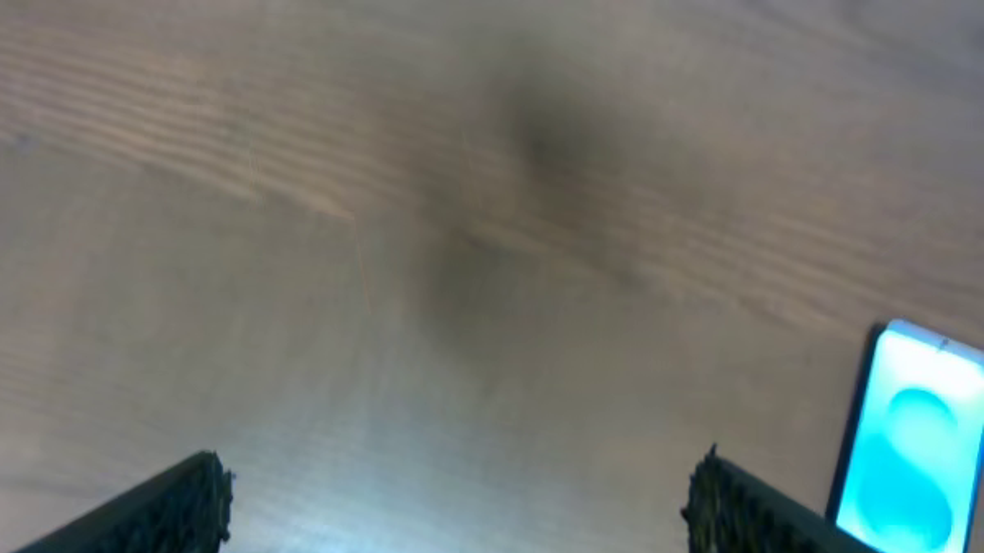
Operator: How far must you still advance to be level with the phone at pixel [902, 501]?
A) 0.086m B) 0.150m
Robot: B
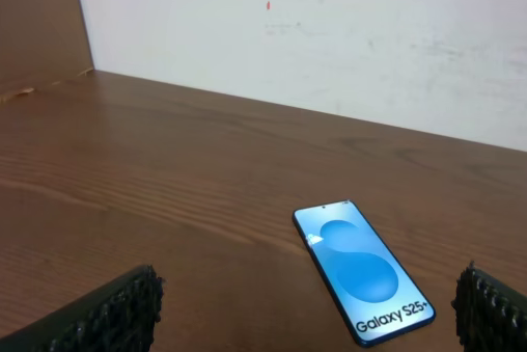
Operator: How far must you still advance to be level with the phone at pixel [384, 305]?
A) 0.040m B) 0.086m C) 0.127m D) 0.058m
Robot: C
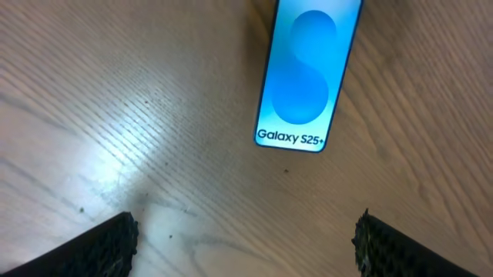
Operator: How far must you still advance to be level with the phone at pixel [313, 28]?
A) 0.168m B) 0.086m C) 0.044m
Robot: A
